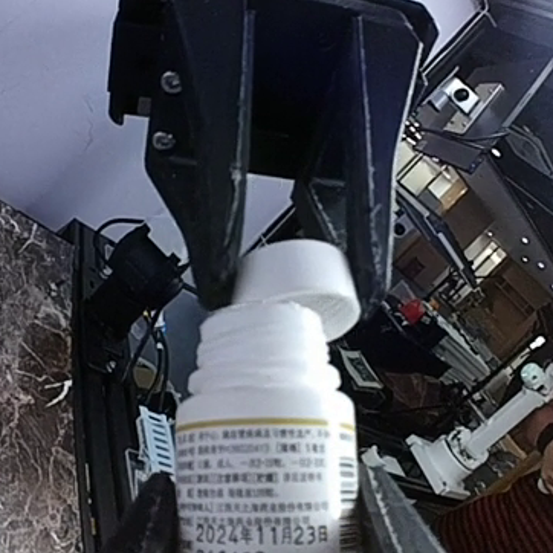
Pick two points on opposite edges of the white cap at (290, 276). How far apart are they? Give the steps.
Physical span ≈ 2.5 cm
Opposite edges: (244, 259), (358, 303)
Span in pixels = sqrt((358 - 244)^2 + (303 - 259)^2) = 122 px
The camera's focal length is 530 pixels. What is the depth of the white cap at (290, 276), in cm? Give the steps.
Distance from the camera = focal length * physical span / span in pixels = 530 * 2.5 / 122 = 10.9 cm
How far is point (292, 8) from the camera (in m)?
0.138
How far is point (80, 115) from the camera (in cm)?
71.7
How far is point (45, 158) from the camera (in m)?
0.731
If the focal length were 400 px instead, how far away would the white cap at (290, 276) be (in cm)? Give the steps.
Distance from the camera = focal length * physical span / span in pixels = 400 * 2.5 / 122 = 8.2 cm
